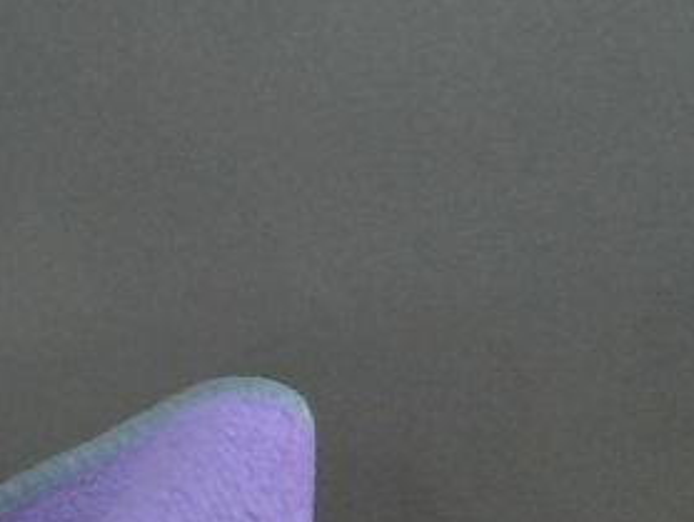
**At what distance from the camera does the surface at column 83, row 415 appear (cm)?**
approximately 21.0 cm

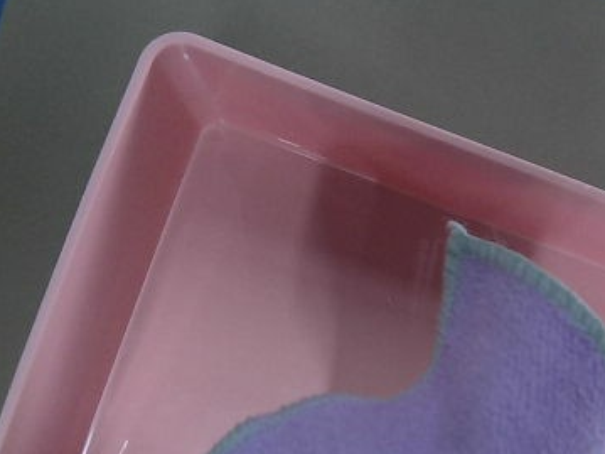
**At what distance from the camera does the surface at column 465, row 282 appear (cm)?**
approximately 22.1 cm

